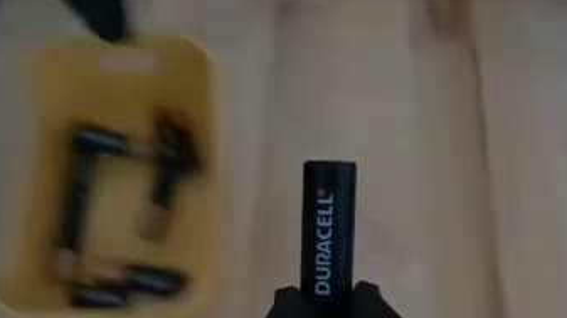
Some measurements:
Prompt: If the camera had to face away from the yellow tray located at 111,185, which way would it rotate, left or right?
Response: Right.

Prompt: Which way should I slide the crop box to centre the yellow tray located at 111,185, right or left?
Response: Left.

